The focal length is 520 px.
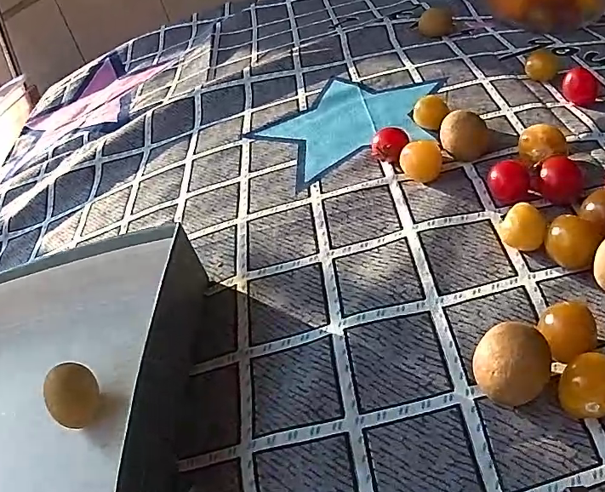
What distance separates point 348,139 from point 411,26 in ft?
0.564

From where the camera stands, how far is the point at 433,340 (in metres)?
0.188

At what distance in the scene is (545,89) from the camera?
0.301m

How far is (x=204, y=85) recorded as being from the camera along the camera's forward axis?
40.4cm

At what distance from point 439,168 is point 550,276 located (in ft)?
0.268

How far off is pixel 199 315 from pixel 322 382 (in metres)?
0.072

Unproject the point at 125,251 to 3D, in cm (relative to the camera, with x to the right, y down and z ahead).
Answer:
(-8.4, 0.0, 23.9)

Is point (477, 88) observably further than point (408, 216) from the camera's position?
Yes

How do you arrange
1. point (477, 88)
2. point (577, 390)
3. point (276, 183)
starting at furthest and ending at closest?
point (477, 88)
point (276, 183)
point (577, 390)

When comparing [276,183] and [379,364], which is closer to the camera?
[379,364]

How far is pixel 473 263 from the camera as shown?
0.210 m

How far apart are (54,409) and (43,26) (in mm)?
1582

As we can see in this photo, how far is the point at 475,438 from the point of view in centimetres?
15.4

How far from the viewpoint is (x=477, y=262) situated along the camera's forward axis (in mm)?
210

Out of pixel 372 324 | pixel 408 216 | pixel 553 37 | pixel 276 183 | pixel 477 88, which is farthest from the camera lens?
pixel 553 37

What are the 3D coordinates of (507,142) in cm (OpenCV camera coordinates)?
(10.7, -5.9, 26.5)

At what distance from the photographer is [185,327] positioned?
213 millimetres

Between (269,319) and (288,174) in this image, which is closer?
(269,319)

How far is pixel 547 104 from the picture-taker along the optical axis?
287 mm

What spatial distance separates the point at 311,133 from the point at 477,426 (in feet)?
0.711

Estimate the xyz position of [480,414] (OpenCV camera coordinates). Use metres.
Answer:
(0.059, 0.055, 0.161)

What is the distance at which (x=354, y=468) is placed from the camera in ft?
0.523

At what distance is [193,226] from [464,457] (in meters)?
0.189
